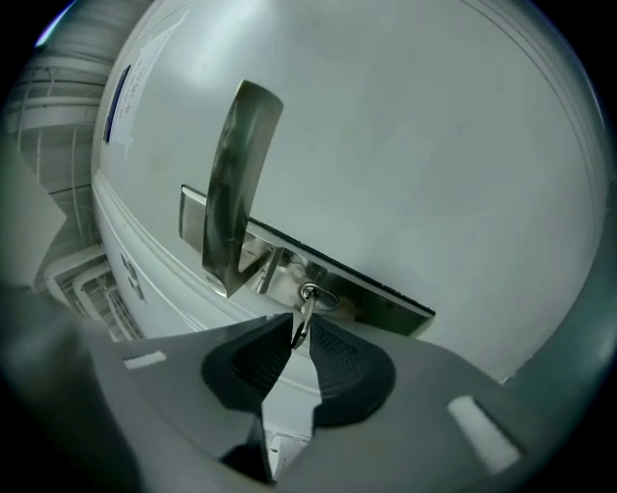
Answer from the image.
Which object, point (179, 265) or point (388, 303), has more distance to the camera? The more distant is point (179, 265).
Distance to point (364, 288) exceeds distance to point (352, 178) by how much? It's 2.3 centimetres deeper.
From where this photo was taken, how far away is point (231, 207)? About 6.4 centimetres from the camera.
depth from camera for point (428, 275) Looks like 11.9 centimetres.
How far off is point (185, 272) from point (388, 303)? The distance is about 29.2 centimetres.
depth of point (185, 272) About 19.6 centimetres.
